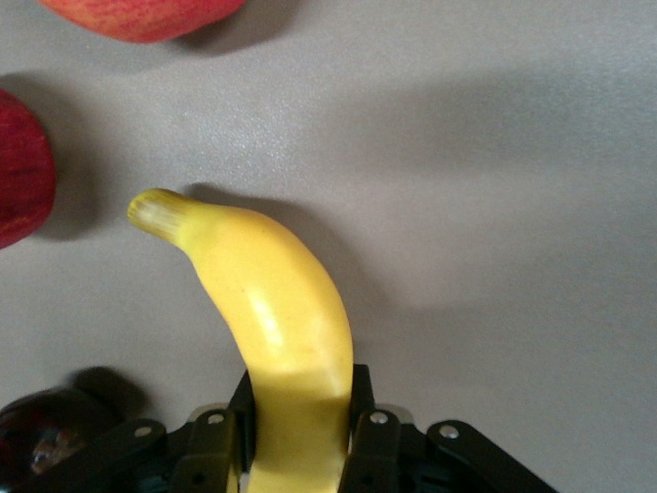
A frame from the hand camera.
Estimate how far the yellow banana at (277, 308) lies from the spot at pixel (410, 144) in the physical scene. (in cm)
7.7 cm

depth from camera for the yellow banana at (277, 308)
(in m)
0.118 m

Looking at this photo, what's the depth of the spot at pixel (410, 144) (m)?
0.146 m

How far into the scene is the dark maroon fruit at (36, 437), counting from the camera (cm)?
15.6 cm

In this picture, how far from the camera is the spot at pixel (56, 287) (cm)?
18.4 cm

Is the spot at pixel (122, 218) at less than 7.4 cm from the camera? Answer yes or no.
No

